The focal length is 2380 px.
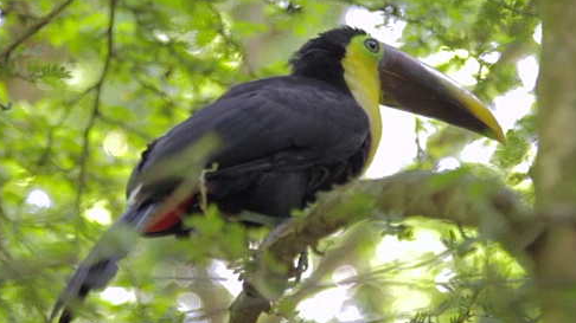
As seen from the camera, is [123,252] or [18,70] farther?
[18,70]

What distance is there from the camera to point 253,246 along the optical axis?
283 inches

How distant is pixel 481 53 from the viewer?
8850 mm

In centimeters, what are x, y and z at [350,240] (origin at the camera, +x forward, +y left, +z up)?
(720, -19, -24)

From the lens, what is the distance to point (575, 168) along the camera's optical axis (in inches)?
135

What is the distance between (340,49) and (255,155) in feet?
7.57

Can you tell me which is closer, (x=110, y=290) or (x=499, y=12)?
(x=499, y=12)

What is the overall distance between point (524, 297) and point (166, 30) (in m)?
7.27

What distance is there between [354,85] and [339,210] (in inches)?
192

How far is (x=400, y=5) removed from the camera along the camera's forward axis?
9.97 m

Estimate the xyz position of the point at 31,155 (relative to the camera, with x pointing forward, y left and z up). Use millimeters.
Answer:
(10648, 1149, 27)

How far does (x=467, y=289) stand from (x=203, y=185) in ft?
7.16

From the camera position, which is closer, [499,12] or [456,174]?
[456,174]

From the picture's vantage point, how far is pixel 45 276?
5.26 m

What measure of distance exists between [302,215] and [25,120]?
5.11 meters

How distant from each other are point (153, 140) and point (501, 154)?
3508 mm

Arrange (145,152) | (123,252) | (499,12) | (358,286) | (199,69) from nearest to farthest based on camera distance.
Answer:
(358,286) → (123,252) → (499,12) → (145,152) → (199,69)

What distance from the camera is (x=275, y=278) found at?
6204mm

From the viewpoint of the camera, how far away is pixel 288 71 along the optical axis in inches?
457

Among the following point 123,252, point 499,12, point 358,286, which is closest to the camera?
point 358,286

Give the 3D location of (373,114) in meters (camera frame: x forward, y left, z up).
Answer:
(10.31, -0.37, 0.21)

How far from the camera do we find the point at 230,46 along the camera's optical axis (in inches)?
426

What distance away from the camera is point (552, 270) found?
11.3ft
